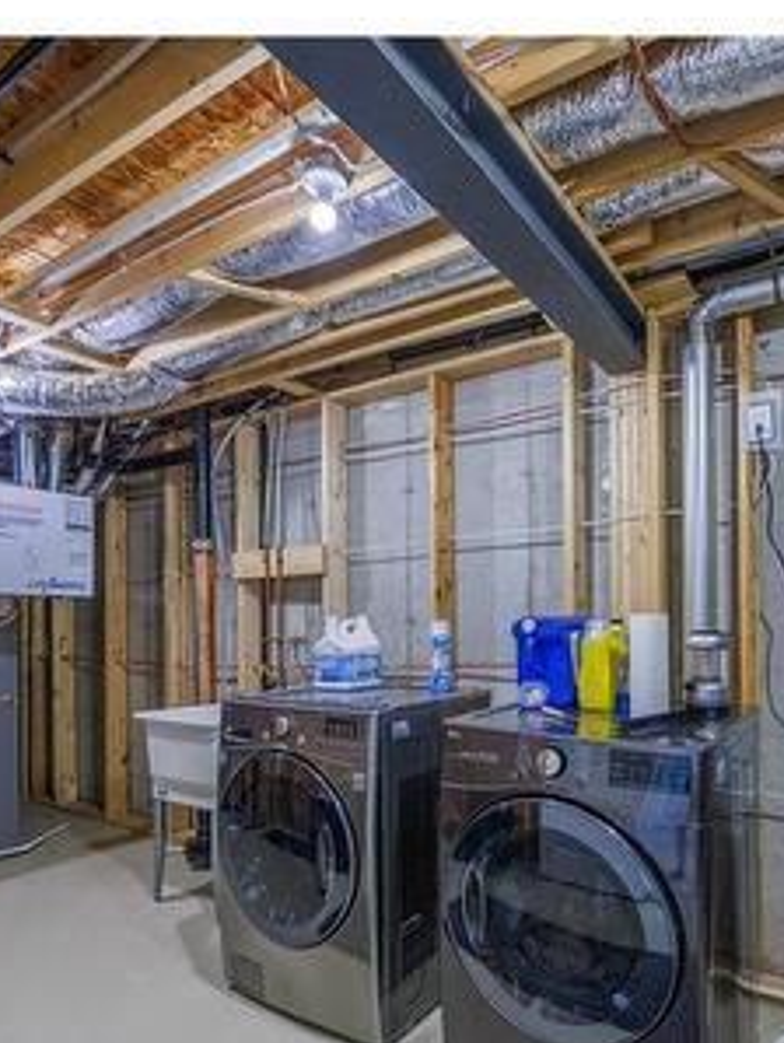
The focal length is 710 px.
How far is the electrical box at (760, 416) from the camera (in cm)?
225.0
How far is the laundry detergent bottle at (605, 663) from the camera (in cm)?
201.0
